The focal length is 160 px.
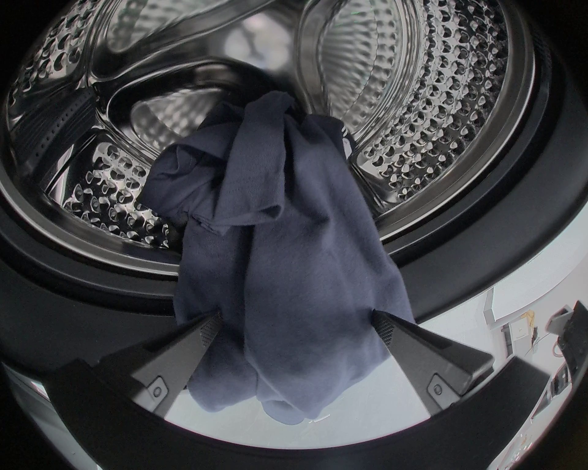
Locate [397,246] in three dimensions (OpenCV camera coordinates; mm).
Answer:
(89, 10, 122)

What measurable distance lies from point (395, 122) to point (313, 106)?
15.7 cm

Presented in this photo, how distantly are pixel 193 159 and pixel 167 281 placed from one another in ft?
0.298

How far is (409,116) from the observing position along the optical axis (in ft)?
0.641

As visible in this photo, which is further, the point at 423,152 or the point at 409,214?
the point at 423,152

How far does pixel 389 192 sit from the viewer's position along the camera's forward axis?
0.253 metres

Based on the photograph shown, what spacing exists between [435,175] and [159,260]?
33.9 cm

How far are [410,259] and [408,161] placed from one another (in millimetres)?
200

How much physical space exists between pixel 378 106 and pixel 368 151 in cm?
9.4

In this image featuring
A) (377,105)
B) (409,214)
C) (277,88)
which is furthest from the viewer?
(377,105)

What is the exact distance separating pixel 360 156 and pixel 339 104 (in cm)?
11.1

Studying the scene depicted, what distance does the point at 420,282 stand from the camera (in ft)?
0.339

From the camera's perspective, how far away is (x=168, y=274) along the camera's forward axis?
89 millimetres

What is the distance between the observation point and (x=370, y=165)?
0.277 m

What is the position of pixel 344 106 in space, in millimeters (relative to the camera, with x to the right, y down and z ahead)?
(90, -227, 225)

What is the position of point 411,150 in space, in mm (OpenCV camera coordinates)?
(196, -140, 207)

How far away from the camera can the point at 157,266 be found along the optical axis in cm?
8.6

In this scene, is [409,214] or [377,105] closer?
[409,214]

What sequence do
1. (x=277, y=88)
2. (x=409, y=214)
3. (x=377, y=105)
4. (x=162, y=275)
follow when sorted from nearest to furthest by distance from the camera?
1. (x=162, y=275)
2. (x=409, y=214)
3. (x=277, y=88)
4. (x=377, y=105)

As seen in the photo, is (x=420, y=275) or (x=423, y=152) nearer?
(x=420, y=275)

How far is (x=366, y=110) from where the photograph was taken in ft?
0.787

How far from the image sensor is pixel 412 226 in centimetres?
11.8

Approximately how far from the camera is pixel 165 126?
174 mm
